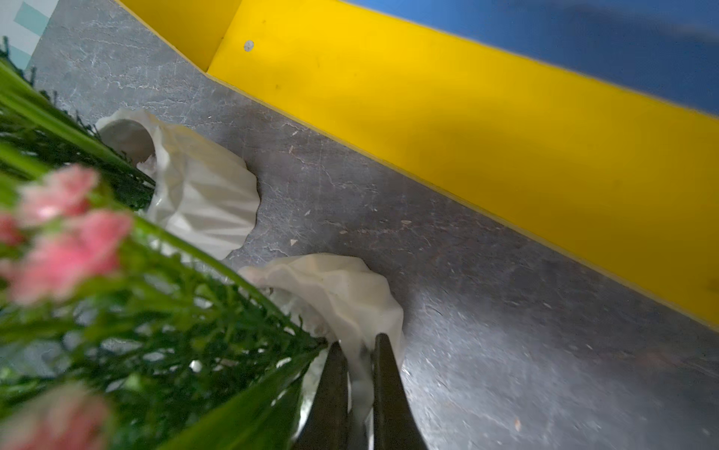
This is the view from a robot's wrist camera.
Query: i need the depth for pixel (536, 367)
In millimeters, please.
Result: 151 millimeters
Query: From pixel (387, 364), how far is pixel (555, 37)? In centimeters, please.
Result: 21 centimeters
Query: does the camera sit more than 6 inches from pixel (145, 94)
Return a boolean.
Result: True
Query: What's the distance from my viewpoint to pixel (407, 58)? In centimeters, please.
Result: 18 centimeters
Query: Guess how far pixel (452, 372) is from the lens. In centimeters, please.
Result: 16 centimeters
